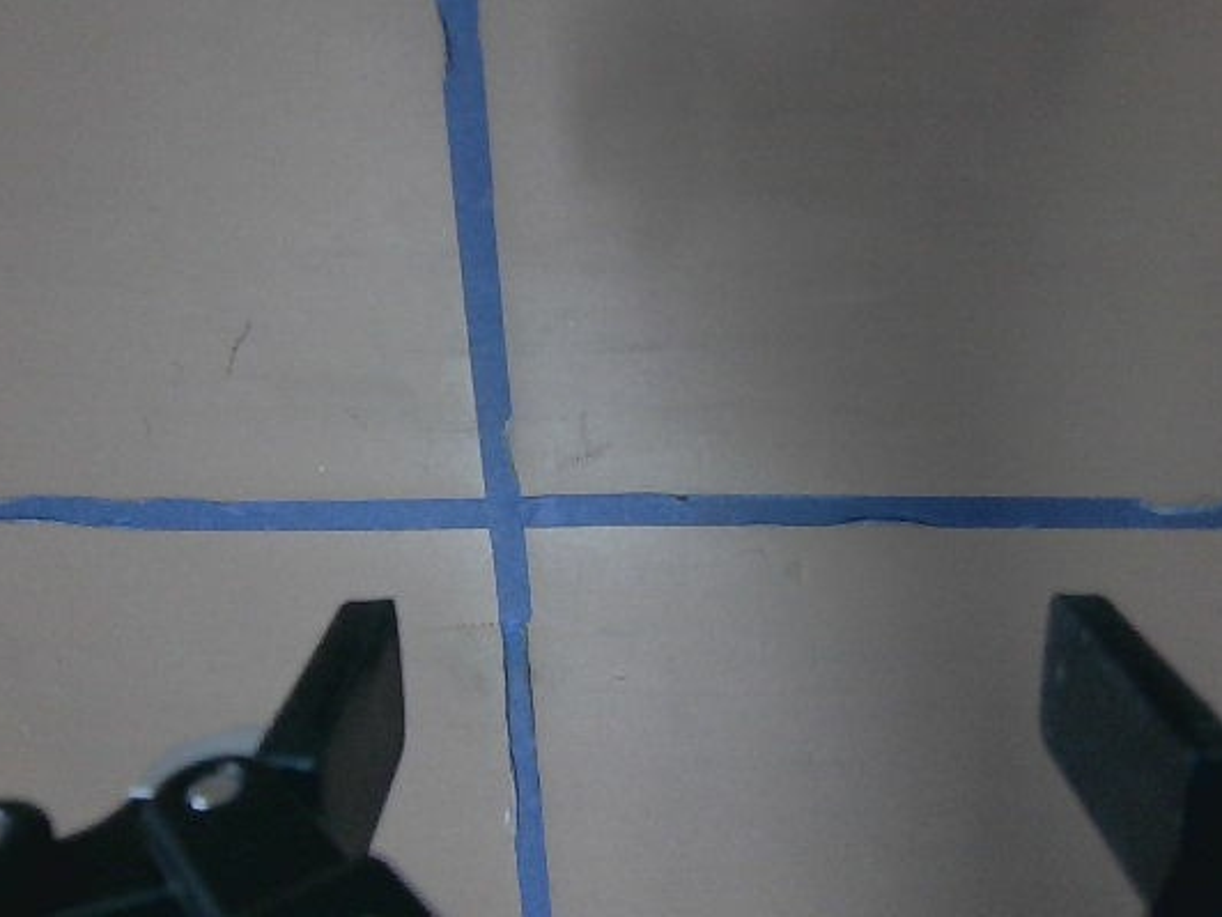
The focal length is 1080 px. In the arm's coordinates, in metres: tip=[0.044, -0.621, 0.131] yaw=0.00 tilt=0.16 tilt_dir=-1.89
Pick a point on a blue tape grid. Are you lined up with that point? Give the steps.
Blue tape grid: at (504, 513)
Going straight down, the gripper lands at: (722, 330)
Error right in the picture ≈ -0.062 m
Error up in the picture ≈ -0.055 m
Picture right, in the arm's axes = (cos(yaw), sin(yaw)) = (cos(0.00), sin(0.00)) = (1.000, 0.000)
Picture up, in the arm's axes = (-sin(yaw), cos(yaw)) = (0.000, 1.000)
Move = error right * picture right + error up * picture up = -0.062 * (1.000, 0.000) + (-0.055) * (0.000, 1.000) = (-0.062, -0.055) m
Target = tip + move = (0.044, -0.621) + (-0.062, -0.055) = (-0.018, -0.676) m
Distance to move = sqrt((-0.062)^2 + (-0.055)^2) = 0.083 m
Lined up (within 0.02 m)? 0.083 >= 0.02, so no
